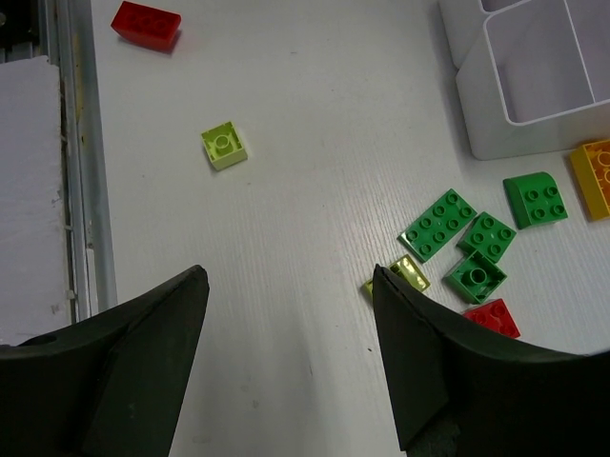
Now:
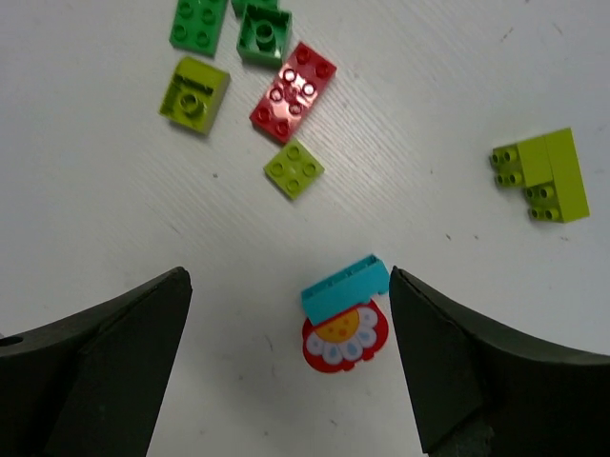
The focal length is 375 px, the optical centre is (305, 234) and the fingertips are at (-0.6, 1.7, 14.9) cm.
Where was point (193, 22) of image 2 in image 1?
[426, 233]
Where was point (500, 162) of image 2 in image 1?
out of view
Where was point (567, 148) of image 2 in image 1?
out of view
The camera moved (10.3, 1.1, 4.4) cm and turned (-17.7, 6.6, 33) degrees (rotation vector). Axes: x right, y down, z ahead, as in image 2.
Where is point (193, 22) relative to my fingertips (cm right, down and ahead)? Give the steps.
Match in image 1: (426, 233)
Lens distortion: small
With the camera's turn undone = (426, 233) rotated by (17.7, -6.6, -33) degrees = (334, 63)
Disparity in x = 334 - 193 = 141 px
Pixels from centre = 334 - 305 = 29 px
Depth = (focal length × move right - pixels from centre × move ahead) / disparity = (375 × 10.3 - 29 × 4.4) / 141 = (3862.5 - 127.6) / 141 = 3734.9 / 141 = 26.5 cm
Right of the camera ≈ -8.0 cm
Down from the camera ≈ -15.2 cm
From the fingertips = (right, down, depth) - fingertips = (-8.0, -15.2, 26.5) - (-0.6, 1.7, 14.9) = (-7.4, -16.9, 11.6) cm
Between the fingers? no
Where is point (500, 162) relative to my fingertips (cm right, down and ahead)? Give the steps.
Match in image 1: out of view, so can't triangulate
Depth ≈ 27.1 cm
Right of the camera ≈ 14.3 cm
Down from the camera ≈ -5.3 cm
From the fingertips = (right, down, depth) - fingertips = (14.3, -5.3, 27.1) - (-0.6, 1.7, 14.9) = (14.9, -7.0, 12.2) cm
Between the fingers? no
